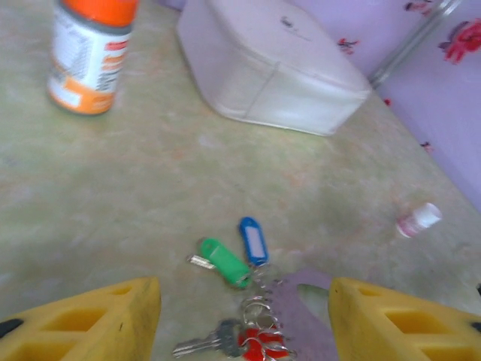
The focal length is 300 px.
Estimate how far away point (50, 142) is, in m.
0.23
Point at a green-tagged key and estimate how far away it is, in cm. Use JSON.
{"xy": [229, 266], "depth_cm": 23.0}
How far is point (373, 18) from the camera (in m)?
0.69
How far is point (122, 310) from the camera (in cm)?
6.9
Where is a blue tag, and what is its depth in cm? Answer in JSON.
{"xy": [249, 227], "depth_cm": 27.0}
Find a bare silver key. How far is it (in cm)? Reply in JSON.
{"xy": [222, 340], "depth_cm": 20.2}
